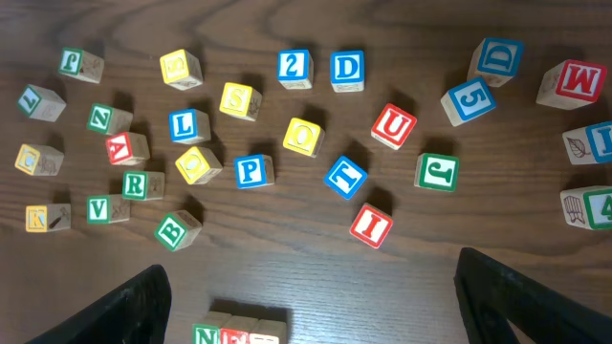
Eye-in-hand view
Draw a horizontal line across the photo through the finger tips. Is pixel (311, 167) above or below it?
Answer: Above.
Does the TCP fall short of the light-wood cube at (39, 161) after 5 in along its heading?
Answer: Yep.
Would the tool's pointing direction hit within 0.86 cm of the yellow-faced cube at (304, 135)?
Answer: Nope.
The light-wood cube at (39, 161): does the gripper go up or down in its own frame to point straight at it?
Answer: Down.
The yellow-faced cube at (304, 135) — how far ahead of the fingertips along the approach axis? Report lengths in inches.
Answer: Approx. 8.1 in.
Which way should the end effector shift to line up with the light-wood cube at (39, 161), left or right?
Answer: Left.
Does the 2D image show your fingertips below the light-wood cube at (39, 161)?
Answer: Yep.
